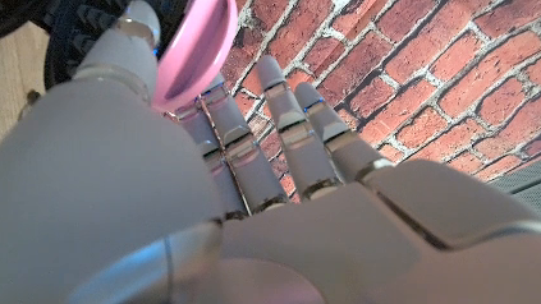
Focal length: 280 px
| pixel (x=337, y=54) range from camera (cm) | 59.8 |
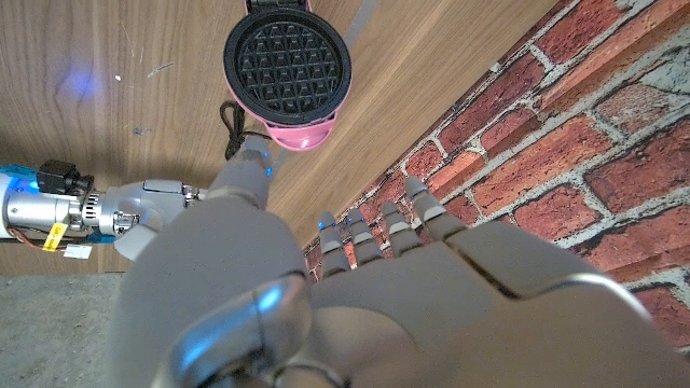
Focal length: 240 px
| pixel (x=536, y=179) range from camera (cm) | 37.5 |
